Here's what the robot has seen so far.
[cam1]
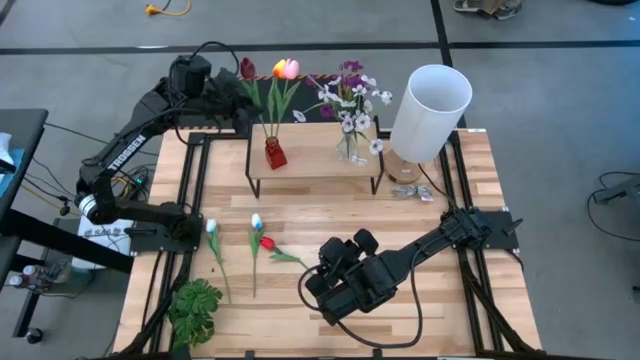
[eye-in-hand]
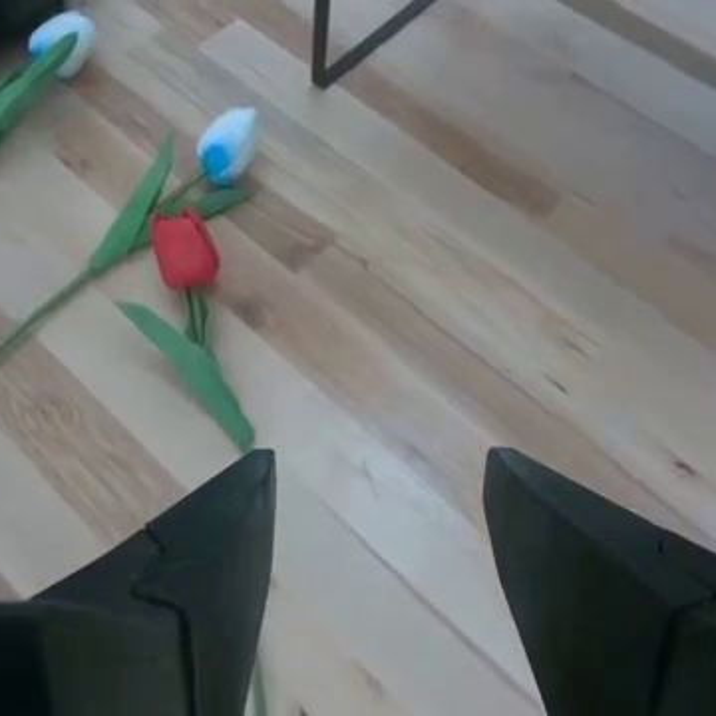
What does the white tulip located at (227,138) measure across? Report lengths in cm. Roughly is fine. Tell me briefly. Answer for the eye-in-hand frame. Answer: Roughly 4 cm.
